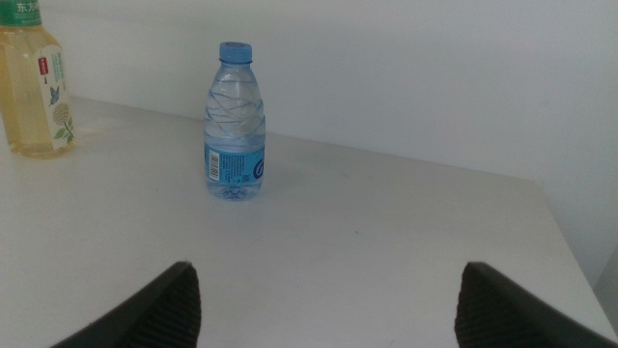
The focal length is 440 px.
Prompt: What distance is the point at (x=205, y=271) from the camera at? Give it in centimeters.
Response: 37.6 centimetres

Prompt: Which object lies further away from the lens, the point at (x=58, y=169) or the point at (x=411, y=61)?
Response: the point at (x=411, y=61)

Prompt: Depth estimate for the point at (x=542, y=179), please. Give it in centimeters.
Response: 62.2 centimetres

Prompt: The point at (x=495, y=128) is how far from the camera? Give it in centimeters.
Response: 60.3 centimetres

